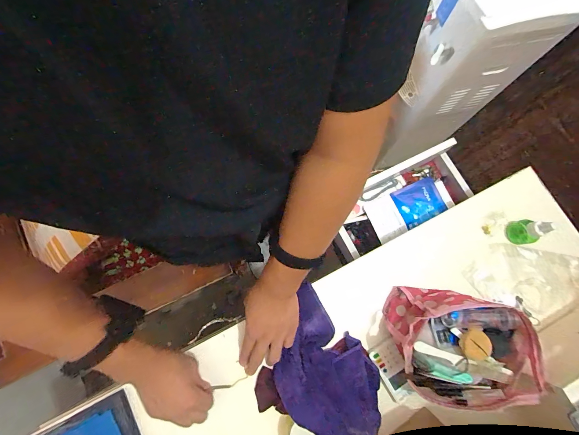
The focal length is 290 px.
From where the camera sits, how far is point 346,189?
27.8cm

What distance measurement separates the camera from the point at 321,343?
46.8 cm

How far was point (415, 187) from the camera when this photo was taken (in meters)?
0.629

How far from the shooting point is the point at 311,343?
0.470 metres

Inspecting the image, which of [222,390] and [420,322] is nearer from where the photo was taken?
[420,322]

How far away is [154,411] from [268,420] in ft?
0.569

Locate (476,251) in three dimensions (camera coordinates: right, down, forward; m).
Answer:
(0.349, 0.064, 0.533)

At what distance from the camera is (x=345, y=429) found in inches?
16.68

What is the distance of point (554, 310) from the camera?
494 mm

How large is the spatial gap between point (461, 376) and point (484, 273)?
0.202 metres

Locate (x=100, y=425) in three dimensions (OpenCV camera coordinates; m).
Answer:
(-0.284, 0.312, 0.430)

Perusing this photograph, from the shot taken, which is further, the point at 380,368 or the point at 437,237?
the point at 437,237

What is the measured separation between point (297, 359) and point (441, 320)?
0.228m

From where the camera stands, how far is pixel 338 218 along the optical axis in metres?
0.304

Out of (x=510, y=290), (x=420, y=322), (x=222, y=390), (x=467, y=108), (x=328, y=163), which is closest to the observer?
(x=328, y=163)

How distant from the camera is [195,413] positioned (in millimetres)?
419

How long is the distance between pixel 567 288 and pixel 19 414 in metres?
1.232

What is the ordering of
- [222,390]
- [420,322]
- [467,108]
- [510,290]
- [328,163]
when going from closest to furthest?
[328,163] → [420,322] → [222,390] → [510,290] → [467,108]

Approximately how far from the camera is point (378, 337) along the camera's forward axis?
1.600 ft

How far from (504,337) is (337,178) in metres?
0.365

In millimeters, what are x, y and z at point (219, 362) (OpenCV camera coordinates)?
(-117, 243, 478)

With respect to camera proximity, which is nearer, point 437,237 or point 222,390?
point 222,390

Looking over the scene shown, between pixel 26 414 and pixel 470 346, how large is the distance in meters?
1.013
